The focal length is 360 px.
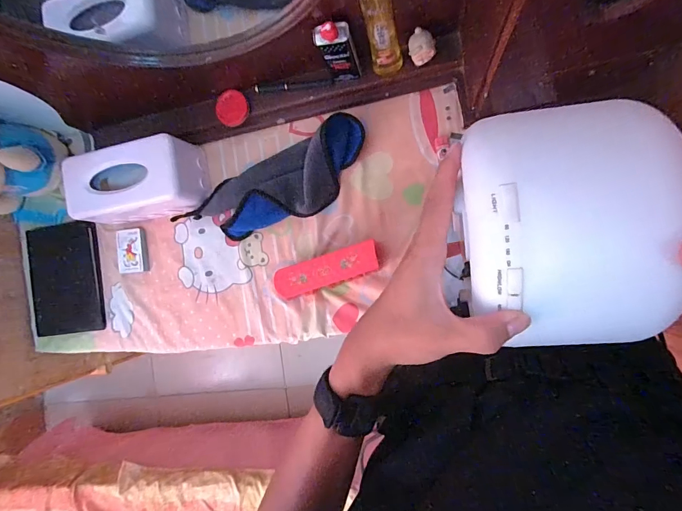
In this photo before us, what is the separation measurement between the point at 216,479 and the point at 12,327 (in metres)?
0.65

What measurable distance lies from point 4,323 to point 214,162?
1.930 ft

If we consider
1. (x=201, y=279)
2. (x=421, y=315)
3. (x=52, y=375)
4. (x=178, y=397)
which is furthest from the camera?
(x=178, y=397)

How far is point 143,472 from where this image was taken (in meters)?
1.09

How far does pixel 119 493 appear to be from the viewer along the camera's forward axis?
105.6 centimetres

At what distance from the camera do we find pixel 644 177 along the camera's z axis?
19.9cm

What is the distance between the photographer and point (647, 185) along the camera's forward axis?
7.81 inches

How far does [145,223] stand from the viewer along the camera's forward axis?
0.73m

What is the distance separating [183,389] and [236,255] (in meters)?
1.26

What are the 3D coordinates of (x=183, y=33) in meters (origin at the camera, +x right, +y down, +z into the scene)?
(-0.302, -0.426, 0.695)

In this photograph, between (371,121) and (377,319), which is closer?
(377,319)

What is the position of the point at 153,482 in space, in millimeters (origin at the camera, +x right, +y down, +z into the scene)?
(-547, 662, 1058)

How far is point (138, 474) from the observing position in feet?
3.56

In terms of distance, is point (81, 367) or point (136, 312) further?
point (81, 367)

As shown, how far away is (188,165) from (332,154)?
0.26 meters

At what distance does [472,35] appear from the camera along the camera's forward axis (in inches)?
22.65

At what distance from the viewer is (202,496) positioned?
39.90 inches

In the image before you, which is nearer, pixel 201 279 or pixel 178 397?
pixel 201 279

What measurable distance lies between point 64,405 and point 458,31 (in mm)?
2178

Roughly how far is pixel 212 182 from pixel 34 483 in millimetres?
1243

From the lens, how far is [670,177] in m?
0.19

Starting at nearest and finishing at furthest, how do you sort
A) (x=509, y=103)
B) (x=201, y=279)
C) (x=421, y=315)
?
(x=421, y=315) < (x=509, y=103) < (x=201, y=279)

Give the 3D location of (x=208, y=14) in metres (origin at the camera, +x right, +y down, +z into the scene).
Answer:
(-0.255, -0.463, 0.697)
